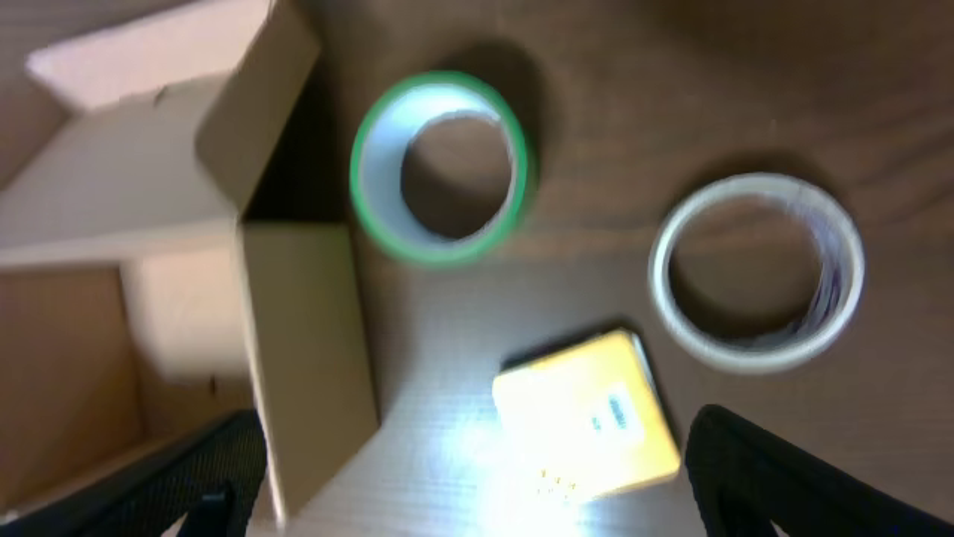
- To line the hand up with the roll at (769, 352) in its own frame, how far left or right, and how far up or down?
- 5.6 inches to the right, then 2.5 inches down.
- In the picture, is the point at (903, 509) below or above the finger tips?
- Below.
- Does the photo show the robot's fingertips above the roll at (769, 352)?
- No.
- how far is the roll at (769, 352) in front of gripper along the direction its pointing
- 4.8 inches.
